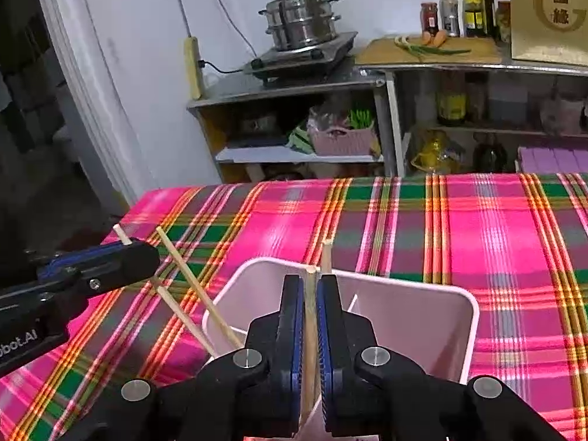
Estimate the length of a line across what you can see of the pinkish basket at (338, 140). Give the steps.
Physical size: about 21.7 cm
Edges: (312, 143), (376, 139)
Size in the image = sqrt((376 - 312)^2 + (143 - 139)^2) = 64 px
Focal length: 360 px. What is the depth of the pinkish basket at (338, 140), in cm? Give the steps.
Depth = focal length * physical size / size in the image = 360 * 21.7 / 64 = 122.1 cm
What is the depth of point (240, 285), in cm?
22.4
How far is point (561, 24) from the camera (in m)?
0.703
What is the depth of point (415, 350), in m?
0.208
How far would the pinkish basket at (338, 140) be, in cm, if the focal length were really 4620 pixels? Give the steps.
Depth = focal length * physical size / size in the image = 4620 * 21.7 / 64 = 1566.5 cm
